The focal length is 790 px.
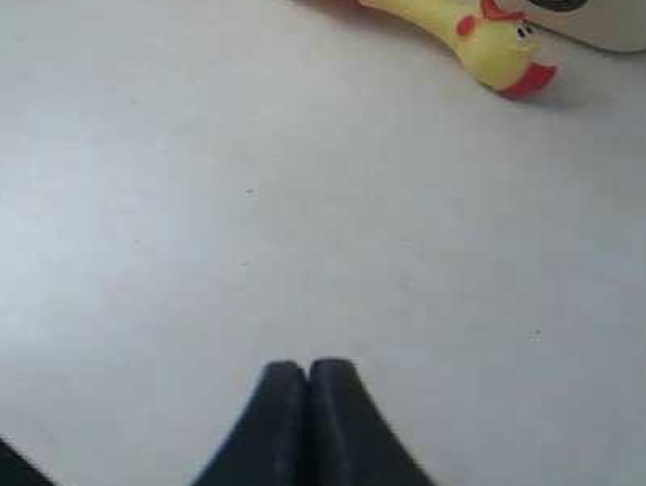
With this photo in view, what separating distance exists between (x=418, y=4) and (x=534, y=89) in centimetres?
10.4

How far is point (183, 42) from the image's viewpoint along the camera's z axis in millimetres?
620

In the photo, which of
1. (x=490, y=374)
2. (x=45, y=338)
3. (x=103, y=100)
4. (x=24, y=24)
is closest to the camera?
(x=490, y=374)

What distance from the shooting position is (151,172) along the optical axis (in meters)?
0.546

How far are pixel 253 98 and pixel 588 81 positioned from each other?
0.239 meters

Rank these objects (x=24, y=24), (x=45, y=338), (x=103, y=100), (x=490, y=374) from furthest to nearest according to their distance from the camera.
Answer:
(x=24, y=24), (x=103, y=100), (x=45, y=338), (x=490, y=374)

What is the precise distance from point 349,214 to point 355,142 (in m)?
0.062

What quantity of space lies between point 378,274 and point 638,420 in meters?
0.161

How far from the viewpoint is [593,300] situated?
46.0 centimetres

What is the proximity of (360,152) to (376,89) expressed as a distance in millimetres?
61

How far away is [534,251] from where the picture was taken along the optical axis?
0.482 meters

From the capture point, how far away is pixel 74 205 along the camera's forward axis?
53.6 cm

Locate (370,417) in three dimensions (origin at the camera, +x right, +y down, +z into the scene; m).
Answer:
(0.006, 0.021, 0.098)

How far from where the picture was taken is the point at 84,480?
0.429 m

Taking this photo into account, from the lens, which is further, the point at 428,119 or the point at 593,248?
the point at 428,119

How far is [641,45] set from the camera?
558mm

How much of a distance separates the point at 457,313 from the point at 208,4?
0.345m

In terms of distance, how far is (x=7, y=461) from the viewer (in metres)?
0.459

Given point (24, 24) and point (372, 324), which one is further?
point (24, 24)

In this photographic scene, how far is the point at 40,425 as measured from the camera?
1.472ft

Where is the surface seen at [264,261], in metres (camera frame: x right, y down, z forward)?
(-0.037, 0.012, 0.495)

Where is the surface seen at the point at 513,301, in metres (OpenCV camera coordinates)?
(0.110, 0.034, 0.465)

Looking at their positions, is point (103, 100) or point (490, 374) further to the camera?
point (103, 100)
